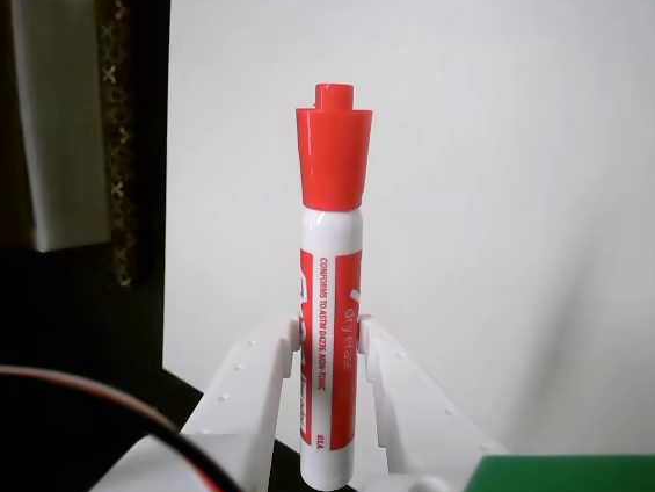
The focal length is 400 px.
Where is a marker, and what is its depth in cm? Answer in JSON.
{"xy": [332, 130], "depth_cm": 11.7}
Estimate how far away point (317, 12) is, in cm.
29.4
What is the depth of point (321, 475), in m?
0.161
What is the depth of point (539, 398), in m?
0.280
